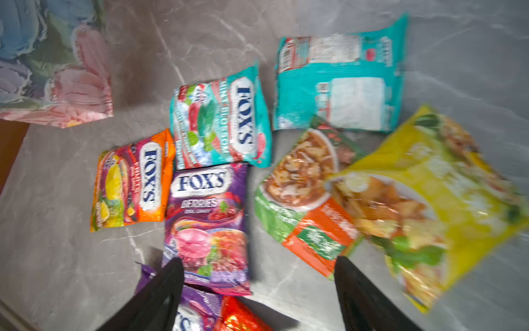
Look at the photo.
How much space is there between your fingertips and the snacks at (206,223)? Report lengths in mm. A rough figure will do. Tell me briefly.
152 millimeters, roughly.

